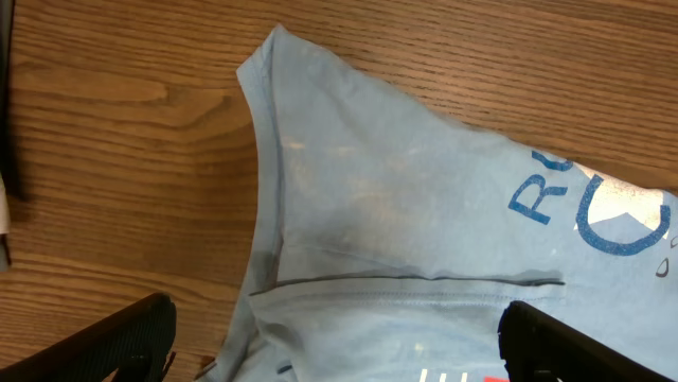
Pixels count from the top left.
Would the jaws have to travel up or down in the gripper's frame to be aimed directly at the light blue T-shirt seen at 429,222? down
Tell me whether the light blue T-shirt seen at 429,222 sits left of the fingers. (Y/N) N
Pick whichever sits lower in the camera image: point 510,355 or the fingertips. point 510,355
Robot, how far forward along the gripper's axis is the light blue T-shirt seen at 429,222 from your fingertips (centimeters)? 11.4 cm
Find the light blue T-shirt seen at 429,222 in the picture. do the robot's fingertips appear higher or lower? lower
